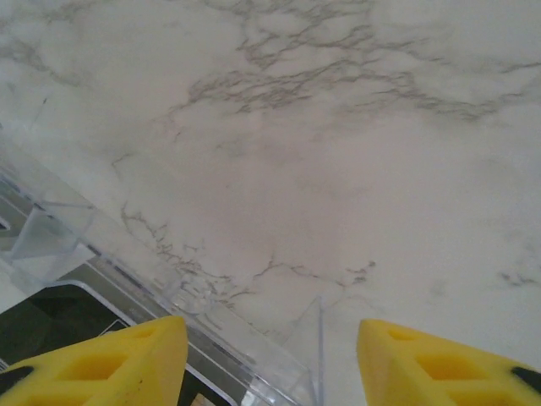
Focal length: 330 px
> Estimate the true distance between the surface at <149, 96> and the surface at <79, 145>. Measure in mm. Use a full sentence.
From the surface at <149, 96> to the surface at <79, 145> it is 53 mm.
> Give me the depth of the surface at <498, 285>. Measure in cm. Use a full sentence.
The estimated depth of the surface at <498, 285> from the camera is 16.9 cm.
